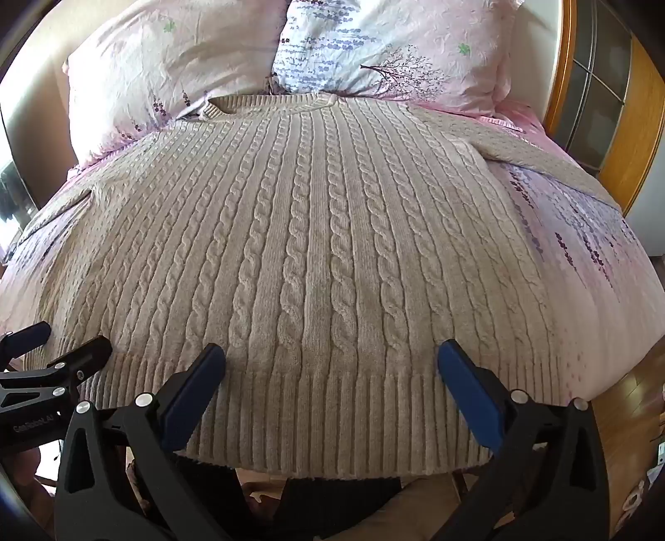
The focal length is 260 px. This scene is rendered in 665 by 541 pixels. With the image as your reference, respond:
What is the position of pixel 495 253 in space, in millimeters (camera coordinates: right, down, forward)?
(100, -10, 135)

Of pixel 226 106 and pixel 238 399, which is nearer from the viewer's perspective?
pixel 238 399

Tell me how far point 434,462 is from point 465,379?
36 mm

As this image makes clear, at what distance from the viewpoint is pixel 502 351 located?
0.098 m

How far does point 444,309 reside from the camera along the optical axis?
4.45 inches

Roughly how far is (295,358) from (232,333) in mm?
32

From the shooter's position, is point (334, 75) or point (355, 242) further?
point (334, 75)

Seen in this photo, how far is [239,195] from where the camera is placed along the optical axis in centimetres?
17.7

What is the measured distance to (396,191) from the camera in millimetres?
173

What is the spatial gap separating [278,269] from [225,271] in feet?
0.099

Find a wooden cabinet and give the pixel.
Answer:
(602, 104)

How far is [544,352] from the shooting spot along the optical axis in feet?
0.306

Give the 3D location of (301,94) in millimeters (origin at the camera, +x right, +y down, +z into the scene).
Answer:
(-51, -292, 354)

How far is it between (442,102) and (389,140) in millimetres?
209

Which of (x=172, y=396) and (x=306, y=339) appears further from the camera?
(x=306, y=339)

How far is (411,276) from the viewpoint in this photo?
126 millimetres

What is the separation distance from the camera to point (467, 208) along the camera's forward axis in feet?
0.536

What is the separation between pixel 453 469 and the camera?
69mm
